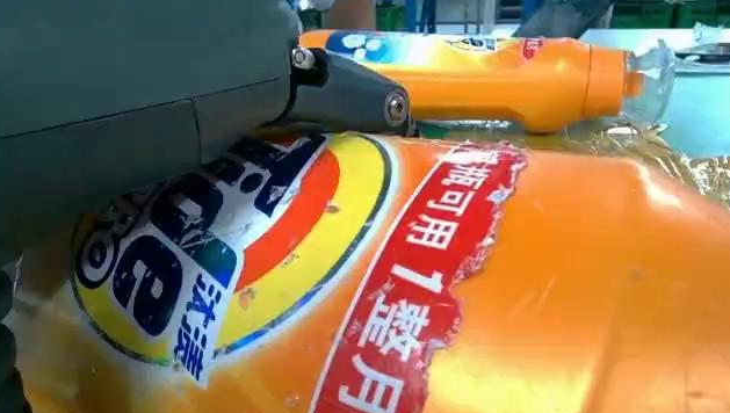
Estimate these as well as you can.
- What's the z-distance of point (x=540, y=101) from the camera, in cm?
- 40.2 cm
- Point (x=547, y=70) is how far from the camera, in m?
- 0.397 m
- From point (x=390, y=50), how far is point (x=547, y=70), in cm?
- 12.5 cm
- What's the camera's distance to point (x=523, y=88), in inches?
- 15.7 in
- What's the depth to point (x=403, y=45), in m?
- 0.415 m
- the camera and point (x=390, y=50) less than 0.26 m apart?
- nope
